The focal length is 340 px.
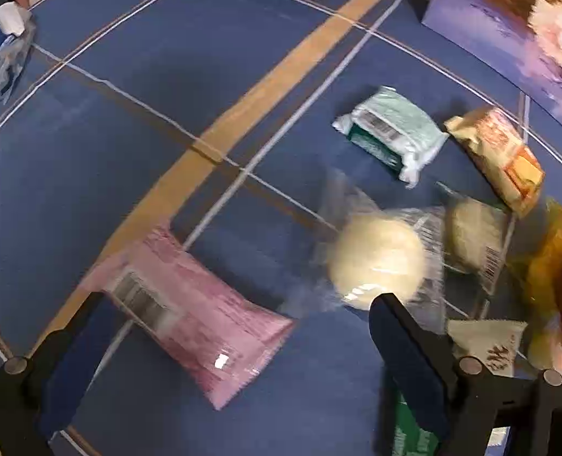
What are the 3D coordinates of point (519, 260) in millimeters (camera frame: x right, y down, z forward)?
(184, 28, 206)

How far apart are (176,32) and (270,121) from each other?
151 millimetres

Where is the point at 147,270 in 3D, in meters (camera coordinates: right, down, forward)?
(-0.069, 0.023, 0.163)

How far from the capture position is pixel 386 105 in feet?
0.76

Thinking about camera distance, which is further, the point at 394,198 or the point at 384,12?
the point at 384,12

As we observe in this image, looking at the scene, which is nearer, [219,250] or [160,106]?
[219,250]

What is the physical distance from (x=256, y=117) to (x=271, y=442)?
8.88 inches

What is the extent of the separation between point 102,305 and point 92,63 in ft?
0.92

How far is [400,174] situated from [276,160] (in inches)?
3.55

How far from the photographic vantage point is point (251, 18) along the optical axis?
0.30 metres

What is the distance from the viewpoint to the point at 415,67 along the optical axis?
29.0cm

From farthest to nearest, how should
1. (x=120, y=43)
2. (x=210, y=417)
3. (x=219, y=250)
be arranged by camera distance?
(x=120, y=43) → (x=219, y=250) → (x=210, y=417)

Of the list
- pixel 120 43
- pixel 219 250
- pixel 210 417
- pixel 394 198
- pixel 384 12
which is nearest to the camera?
pixel 210 417

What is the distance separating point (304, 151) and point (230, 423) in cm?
18.8

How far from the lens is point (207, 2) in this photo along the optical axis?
30.5cm

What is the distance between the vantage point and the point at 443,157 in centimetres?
25.0

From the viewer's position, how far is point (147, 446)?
0.16 meters

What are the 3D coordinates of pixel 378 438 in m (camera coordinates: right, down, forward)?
(0.064, 0.131, 0.171)

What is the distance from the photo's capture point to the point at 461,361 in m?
0.07

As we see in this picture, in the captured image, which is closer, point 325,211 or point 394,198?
point 325,211

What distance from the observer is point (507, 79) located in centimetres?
30.7

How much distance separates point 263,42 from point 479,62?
26.1 cm

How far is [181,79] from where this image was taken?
255 millimetres
